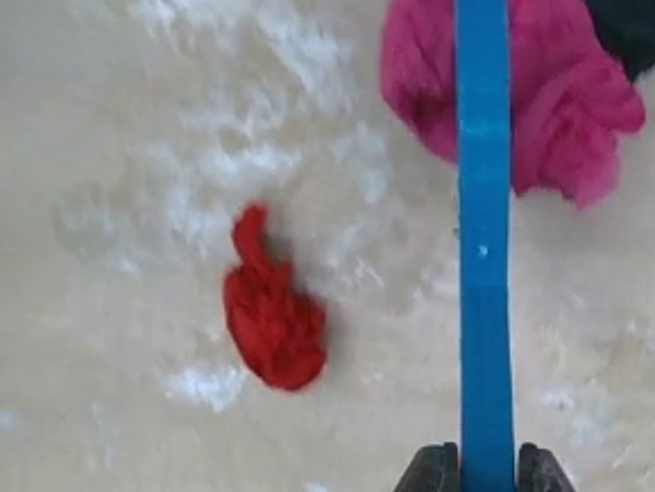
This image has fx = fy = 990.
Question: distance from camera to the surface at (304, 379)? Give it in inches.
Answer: about 11.2in

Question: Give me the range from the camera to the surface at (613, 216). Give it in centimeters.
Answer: about 27.1cm

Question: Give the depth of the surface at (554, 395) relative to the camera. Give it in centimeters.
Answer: about 28.5cm

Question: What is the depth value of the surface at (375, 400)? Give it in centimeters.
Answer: about 29.4cm

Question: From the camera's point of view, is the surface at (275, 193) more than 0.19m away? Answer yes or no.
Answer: yes

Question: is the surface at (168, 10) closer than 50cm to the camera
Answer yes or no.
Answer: yes

